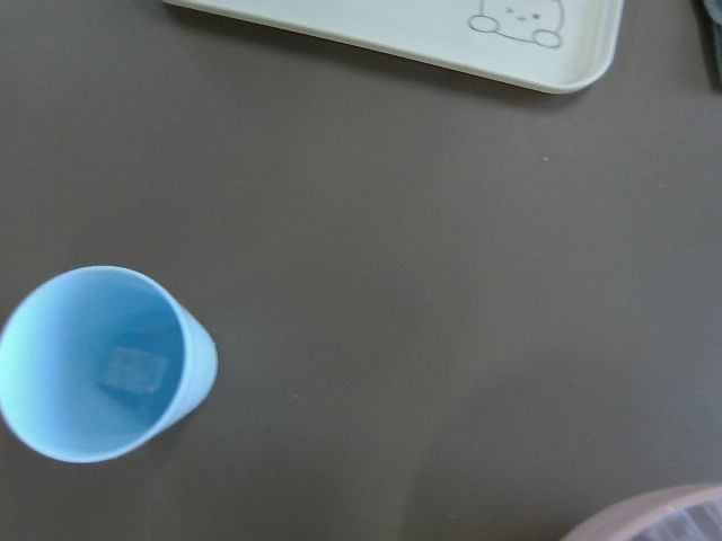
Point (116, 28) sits 32.7 centimetres from the camera.
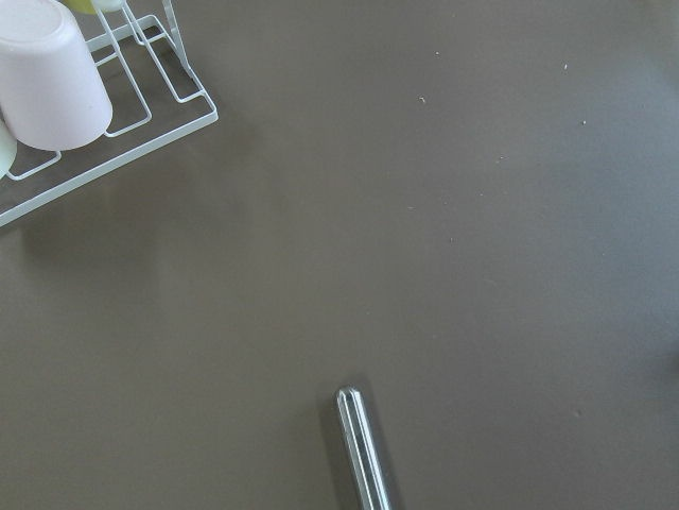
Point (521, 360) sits 44.2 centimetres from the camera.
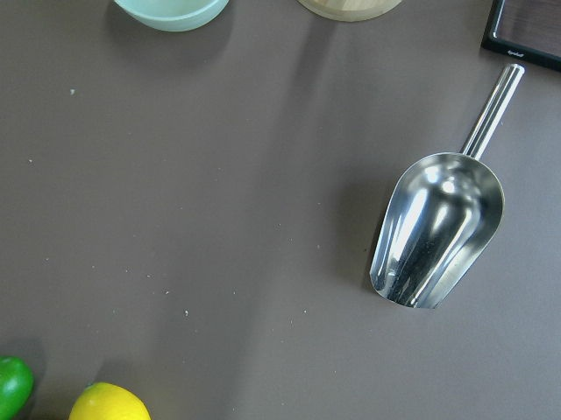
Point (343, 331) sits 38.5 centimetres from the camera.
